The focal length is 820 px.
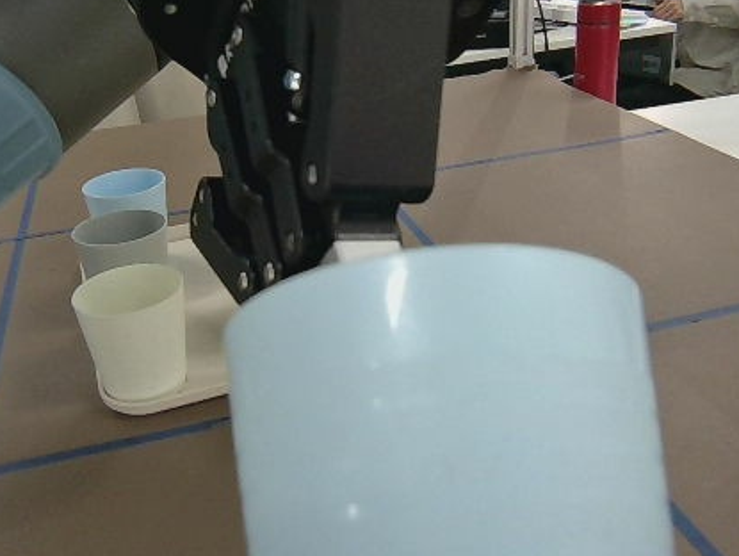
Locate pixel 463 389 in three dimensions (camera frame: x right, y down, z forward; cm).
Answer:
(1.6, 1.8, 13.8)

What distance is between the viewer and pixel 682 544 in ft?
1.486

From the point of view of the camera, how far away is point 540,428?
14.0 cm

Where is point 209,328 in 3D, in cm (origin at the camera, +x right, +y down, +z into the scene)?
(-13.3, 4.2, 68.0)

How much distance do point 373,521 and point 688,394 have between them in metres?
0.481

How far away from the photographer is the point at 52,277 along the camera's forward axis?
78.6 cm

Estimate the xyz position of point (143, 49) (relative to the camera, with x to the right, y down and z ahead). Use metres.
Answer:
(-0.094, -0.095, 0.332)

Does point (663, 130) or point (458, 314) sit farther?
point (663, 130)

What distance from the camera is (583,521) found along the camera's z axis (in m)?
0.140

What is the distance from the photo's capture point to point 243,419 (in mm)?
159

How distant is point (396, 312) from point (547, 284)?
0.028 metres

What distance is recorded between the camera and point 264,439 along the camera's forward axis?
15.2 centimetres

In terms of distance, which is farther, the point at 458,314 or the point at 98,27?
the point at 98,27

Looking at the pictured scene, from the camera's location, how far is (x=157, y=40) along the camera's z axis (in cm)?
25.0

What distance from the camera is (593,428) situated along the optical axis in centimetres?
14.4

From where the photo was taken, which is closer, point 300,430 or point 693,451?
point 300,430

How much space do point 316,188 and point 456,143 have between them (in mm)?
906

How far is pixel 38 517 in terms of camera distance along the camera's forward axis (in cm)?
49.6

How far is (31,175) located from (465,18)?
183mm

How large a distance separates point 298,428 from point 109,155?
1.045 m

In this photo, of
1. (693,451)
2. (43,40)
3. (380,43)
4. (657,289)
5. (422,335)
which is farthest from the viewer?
(657,289)

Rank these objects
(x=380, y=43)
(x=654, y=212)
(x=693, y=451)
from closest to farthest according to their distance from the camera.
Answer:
(x=380, y=43) < (x=693, y=451) < (x=654, y=212)

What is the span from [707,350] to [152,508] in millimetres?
403
